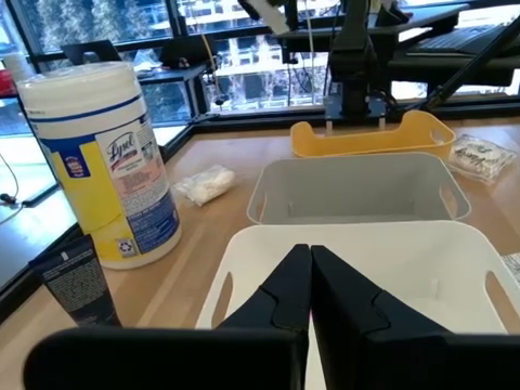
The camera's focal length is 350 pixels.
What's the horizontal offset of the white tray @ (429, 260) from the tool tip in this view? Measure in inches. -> Right 4.6in
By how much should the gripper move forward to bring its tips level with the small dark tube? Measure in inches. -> 5.6in
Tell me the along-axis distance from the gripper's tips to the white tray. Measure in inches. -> 6.2in
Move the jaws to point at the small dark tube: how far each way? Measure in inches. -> Left 6.9in, down 3.6in
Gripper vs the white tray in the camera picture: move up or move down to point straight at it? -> Down
